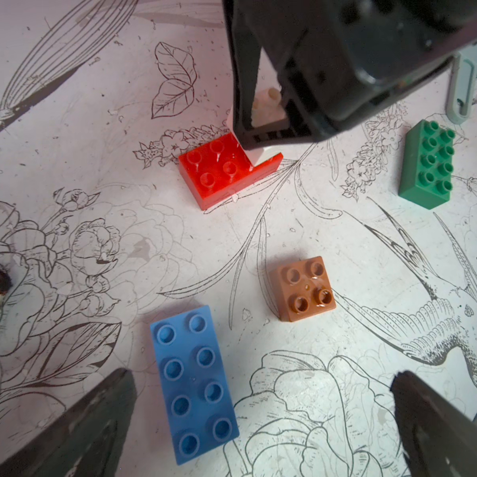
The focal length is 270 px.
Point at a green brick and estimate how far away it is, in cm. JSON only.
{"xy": [427, 158], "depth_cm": 21.8}
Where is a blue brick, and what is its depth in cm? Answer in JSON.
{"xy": [189, 358], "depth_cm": 14.2}
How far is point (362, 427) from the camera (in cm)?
17.2
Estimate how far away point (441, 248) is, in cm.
22.4
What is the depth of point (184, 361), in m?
0.14
